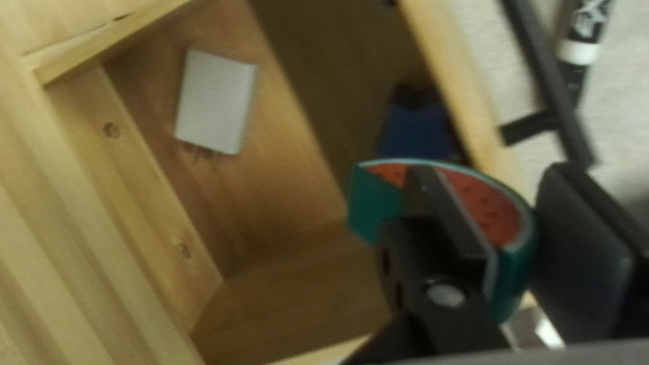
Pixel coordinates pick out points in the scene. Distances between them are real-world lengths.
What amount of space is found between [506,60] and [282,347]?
0.19 m

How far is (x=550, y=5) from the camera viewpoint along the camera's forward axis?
1.175ft

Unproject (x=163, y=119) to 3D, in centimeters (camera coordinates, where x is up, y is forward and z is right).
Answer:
(3.7, 39.2, -9.4)

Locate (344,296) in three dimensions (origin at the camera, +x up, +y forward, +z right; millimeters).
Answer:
(-52, 309, 9)

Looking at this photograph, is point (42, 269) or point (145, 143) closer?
point (42, 269)

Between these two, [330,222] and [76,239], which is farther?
[330,222]

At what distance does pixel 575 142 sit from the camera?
0.968 ft

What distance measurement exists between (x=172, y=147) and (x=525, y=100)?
0.651 ft

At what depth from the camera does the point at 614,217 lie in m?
0.14

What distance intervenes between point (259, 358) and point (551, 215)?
170mm

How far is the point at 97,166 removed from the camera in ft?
0.97

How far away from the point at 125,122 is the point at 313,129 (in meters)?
0.11

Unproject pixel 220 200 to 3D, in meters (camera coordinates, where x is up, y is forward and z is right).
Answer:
(-0.011, 0.412, -0.064)

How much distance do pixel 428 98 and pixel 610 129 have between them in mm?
100

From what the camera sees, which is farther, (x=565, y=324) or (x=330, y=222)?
(x=330, y=222)

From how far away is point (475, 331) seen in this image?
11.3cm

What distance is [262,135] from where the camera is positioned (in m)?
0.40

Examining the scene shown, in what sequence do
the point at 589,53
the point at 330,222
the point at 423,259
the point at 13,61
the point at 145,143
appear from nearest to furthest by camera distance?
the point at 423,259 → the point at 13,61 → the point at 589,53 → the point at 145,143 → the point at 330,222

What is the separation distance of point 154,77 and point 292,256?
0.13m

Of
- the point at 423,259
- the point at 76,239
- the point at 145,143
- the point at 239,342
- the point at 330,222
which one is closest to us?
the point at 423,259

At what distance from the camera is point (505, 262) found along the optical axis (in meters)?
0.14

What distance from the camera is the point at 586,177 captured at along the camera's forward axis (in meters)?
0.16

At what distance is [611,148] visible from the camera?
37.8 centimetres
